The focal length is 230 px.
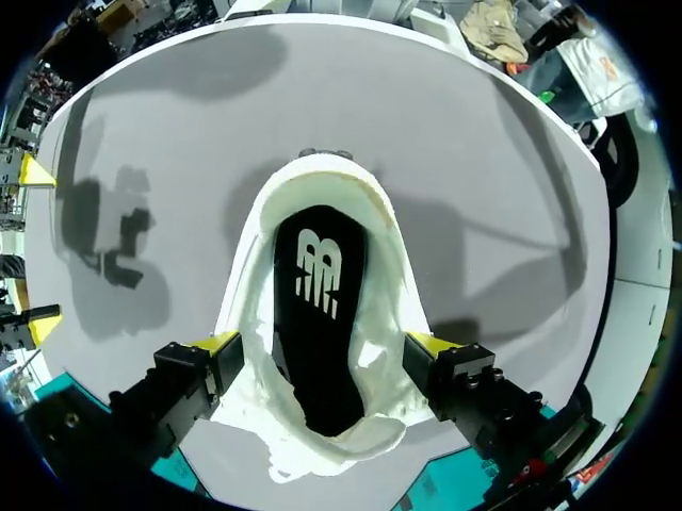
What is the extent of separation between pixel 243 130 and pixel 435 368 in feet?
0.74

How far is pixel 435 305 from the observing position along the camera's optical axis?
20.1 cm

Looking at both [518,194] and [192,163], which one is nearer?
[192,163]

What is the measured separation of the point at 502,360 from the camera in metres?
0.22

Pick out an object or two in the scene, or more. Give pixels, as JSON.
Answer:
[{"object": "shoe", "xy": [320, 181]}, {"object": "black insole", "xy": [320, 310]}]

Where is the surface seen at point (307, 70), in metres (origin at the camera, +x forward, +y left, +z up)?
(0.178, 0.027, 0.194)

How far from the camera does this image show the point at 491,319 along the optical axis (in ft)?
0.69

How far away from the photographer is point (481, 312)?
0.21 metres

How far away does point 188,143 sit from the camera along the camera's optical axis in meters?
0.17

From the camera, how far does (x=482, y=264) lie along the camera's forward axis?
0.20m

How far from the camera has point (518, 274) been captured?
0.21 metres

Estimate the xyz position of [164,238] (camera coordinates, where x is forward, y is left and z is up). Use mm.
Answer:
(175, 164, 15)

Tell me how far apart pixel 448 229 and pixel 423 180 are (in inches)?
2.08

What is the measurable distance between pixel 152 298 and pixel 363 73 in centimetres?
32.6

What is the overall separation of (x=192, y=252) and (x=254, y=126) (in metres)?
0.13

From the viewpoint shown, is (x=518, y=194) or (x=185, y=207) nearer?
(x=185, y=207)

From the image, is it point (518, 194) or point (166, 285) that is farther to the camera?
point (518, 194)

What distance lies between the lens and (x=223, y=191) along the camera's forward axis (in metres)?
0.18
